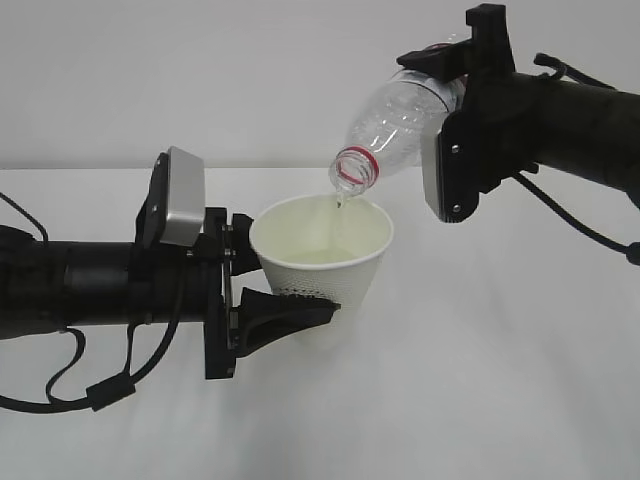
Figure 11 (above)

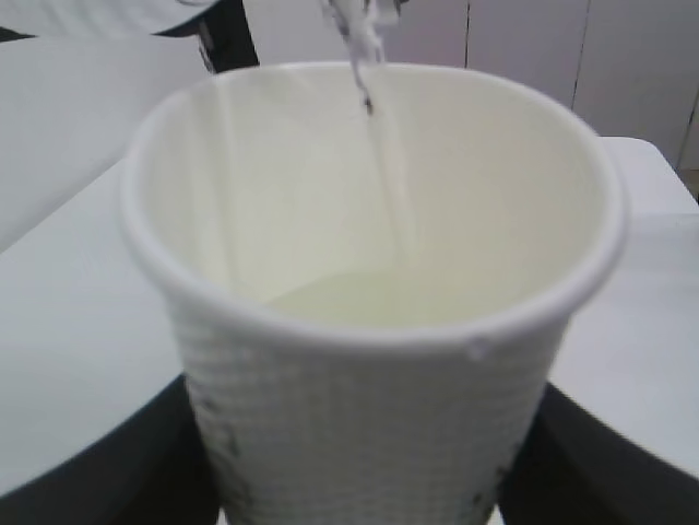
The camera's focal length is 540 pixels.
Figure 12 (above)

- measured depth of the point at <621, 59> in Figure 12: 177 cm.
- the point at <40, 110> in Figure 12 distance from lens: 53 cm.
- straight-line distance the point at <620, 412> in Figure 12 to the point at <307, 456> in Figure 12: 27 cm.
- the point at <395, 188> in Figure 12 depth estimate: 13 cm.
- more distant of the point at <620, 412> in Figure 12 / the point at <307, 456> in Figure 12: The point at <620, 412> in Figure 12.
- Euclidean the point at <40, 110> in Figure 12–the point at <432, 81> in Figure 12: 53 cm.
